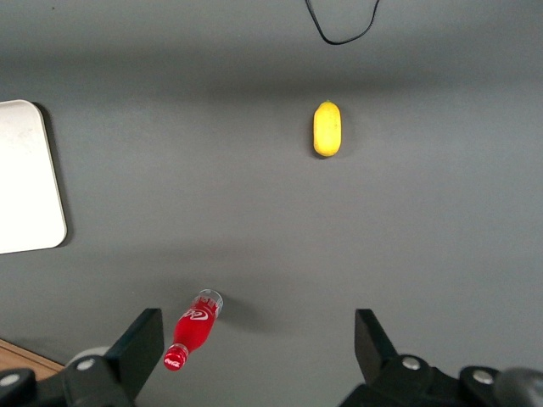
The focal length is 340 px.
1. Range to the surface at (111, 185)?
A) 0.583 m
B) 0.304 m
A)
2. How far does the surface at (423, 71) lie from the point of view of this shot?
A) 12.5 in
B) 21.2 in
B)
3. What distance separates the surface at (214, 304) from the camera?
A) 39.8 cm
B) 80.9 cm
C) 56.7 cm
C)
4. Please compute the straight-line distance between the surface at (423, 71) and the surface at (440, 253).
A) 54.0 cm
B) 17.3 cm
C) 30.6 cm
C)
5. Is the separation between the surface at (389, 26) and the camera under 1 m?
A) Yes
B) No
A)
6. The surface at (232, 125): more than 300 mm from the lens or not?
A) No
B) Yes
B)
